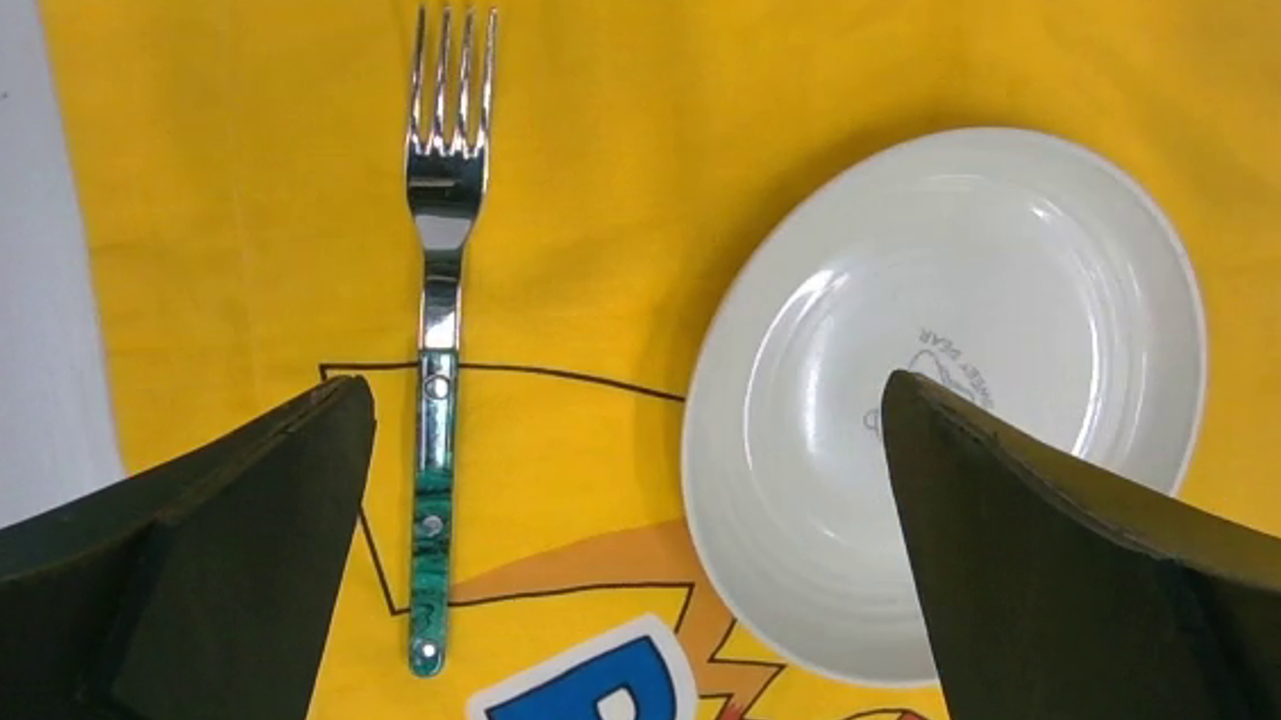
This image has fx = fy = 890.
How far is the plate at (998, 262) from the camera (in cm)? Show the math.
Actual size ≈ 19.7 cm
Opposite edges: (707, 568), (1160, 212)
Size in the image = √((1160 − 707)² + (568 − 212)²) = 576 px
Distance from the camera = focal length × actual size ÷ size in the image = 890 × 19.7 ÷ 576 = 30.4 cm
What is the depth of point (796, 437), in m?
0.308
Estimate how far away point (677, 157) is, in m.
0.279
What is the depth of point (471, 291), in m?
0.275
